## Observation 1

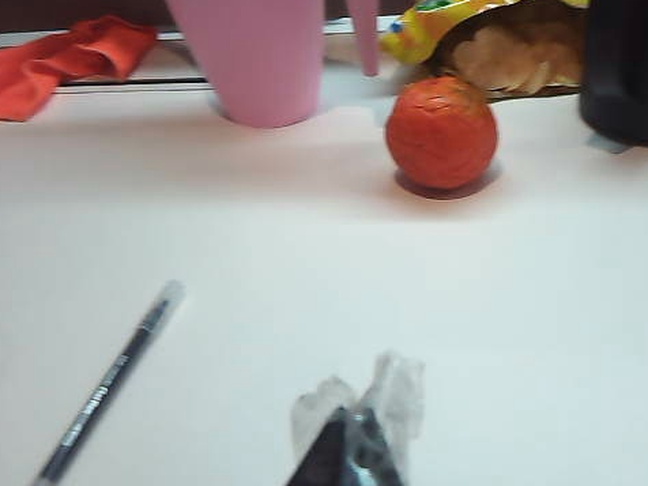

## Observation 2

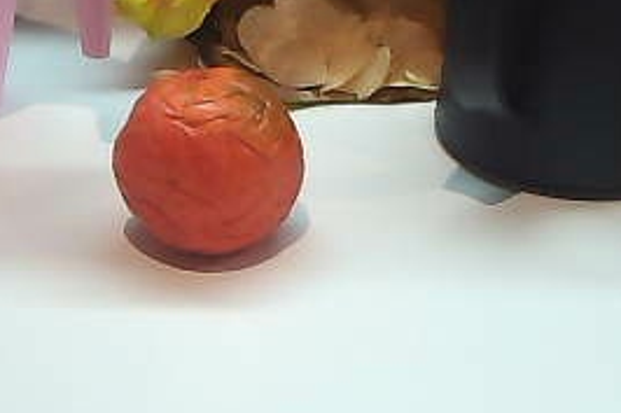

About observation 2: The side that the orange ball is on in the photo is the left.
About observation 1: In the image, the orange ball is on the right.
